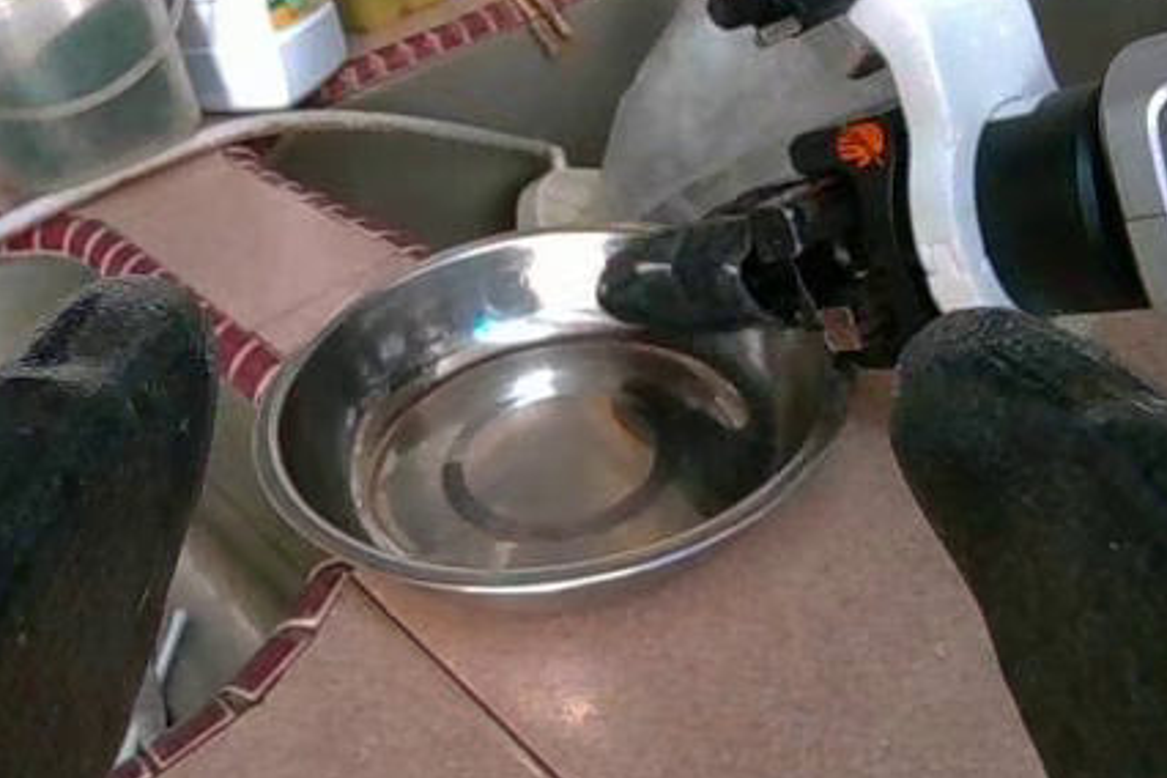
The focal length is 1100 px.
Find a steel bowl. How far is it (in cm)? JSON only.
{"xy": [478, 436], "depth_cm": 31.3}
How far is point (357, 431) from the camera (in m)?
0.313
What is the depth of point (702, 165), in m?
0.609
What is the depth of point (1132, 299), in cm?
21.3
